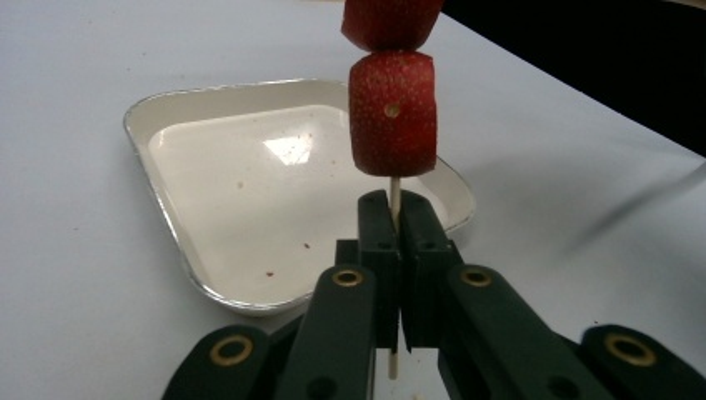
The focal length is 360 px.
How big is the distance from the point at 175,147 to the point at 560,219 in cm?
23.8

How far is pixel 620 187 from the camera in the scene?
0.28m

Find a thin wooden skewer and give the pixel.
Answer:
[395,190]

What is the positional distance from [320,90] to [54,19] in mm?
213

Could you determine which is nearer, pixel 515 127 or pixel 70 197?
pixel 70 197

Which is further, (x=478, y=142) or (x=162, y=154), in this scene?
(x=478, y=142)

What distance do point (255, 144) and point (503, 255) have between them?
15.5 centimetres

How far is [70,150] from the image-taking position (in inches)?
7.13

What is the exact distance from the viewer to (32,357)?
114 millimetres

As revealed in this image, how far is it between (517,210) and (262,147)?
163 millimetres

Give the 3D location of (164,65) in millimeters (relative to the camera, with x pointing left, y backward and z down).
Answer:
(137, -261, -98)

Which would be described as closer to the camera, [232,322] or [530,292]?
[232,322]

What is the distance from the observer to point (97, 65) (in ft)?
0.80

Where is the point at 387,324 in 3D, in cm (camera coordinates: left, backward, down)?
(-0.7, -7.7, 2.7)

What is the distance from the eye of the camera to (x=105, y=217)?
15.7 centimetres

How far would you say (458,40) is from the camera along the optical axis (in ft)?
1.57

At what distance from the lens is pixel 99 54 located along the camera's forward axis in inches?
9.97

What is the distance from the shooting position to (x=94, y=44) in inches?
10.30
